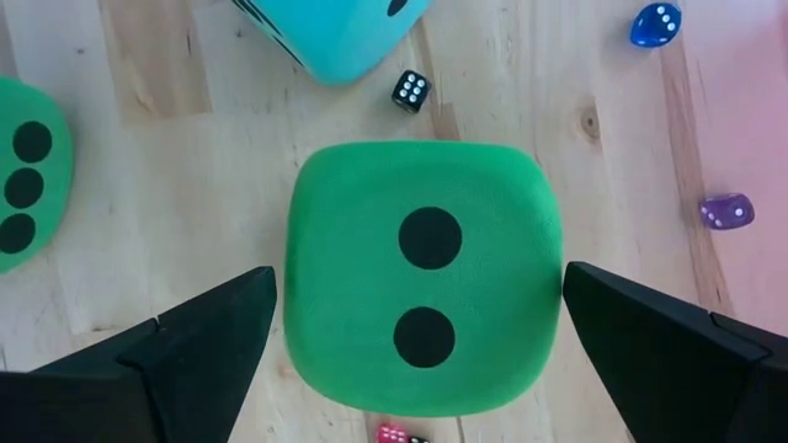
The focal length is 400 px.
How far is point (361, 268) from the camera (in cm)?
10.8
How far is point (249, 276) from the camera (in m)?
0.097
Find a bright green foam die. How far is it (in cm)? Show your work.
Position in the image: (421, 286)
Edge pixels: (416, 417), (430, 140)
Apparent span = √((430 − 416)² + (417 − 140)²) = 277 px
Actual span ≈ 7.7 cm
Depth = focal length × actual span ÷ apparent span = 400 × 7.7 ÷ 277 = 11.1 cm
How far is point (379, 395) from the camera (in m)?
0.110
